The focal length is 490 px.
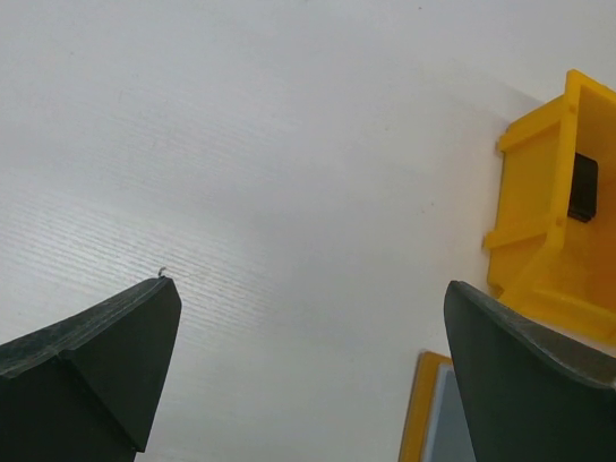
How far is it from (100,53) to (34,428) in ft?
0.976

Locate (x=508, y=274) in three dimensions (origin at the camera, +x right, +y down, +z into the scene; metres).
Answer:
(0.146, 0.032, 0.350)

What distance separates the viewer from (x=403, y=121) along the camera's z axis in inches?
15.28

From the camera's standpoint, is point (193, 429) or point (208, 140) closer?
point (193, 429)

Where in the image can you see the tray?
[575,241]

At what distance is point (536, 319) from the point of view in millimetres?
360

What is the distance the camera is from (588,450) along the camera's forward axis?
0.065 metres

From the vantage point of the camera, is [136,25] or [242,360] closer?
[242,360]

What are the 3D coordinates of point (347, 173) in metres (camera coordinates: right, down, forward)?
(0.029, -0.042, 0.362)

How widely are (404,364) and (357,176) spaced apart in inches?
5.50

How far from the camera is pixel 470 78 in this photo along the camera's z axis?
42.2 cm

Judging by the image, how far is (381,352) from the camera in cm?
34.0

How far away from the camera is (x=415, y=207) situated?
1.229 feet

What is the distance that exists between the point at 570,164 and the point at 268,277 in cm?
22.0

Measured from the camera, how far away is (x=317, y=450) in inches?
12.25

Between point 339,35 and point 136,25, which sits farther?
point 339,35

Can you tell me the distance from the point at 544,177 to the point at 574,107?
54 mm

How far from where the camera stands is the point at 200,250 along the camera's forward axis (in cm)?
31.6
